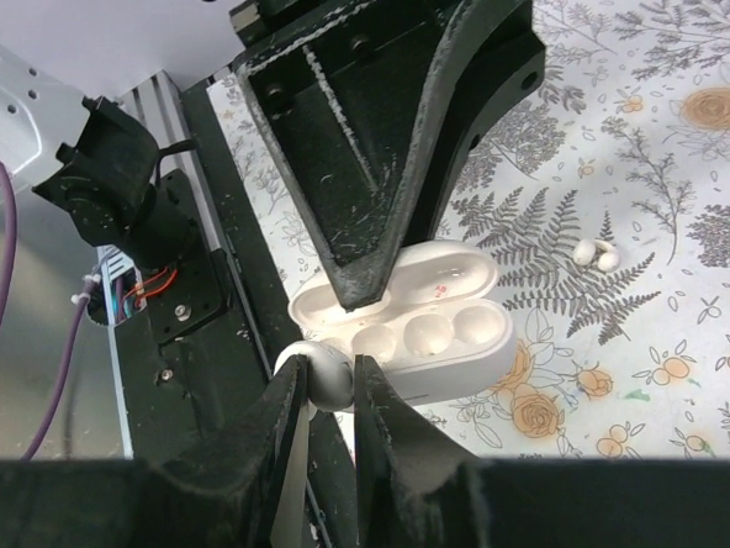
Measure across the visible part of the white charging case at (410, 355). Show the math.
Actual size ≈ 3.8 cm
Edges: (391, 279), (423, 402)
Size in the image = √((423 - 391)² + (402 - 279)²) = 127 px
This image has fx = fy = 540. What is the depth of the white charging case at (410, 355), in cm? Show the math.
Distance = focal length · actual size / size in the image = 540 · 3.8 / 127 = 16.2 cm
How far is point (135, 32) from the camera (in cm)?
64.4
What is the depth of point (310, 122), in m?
0.169
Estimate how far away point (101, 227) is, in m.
0.414
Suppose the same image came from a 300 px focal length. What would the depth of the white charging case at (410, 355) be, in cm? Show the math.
Distance = focal length · actual size / size in the image = 300 · 3.8 / 127 = 9.0 cm
